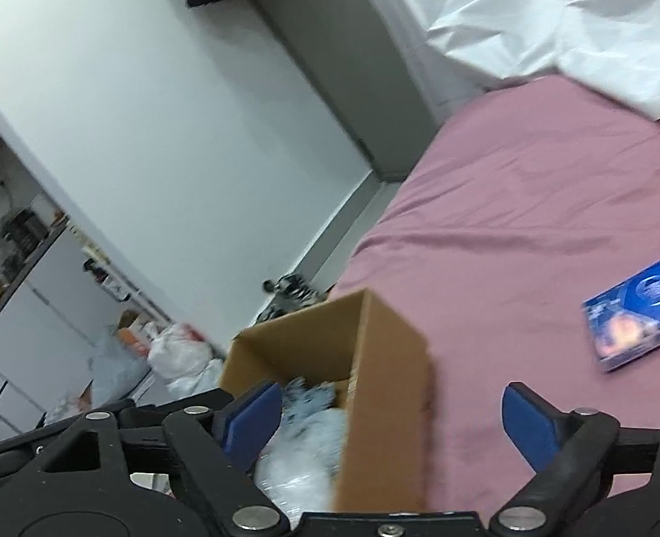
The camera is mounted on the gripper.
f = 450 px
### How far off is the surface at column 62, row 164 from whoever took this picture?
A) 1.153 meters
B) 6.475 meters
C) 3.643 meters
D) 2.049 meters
A)

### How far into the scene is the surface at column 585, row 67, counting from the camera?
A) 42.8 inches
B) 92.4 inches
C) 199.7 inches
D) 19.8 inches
D)

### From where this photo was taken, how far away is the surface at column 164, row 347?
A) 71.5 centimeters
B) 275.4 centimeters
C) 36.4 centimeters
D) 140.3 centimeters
D)

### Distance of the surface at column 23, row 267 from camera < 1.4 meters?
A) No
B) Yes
A)

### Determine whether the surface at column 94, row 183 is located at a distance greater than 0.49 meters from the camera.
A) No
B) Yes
B)

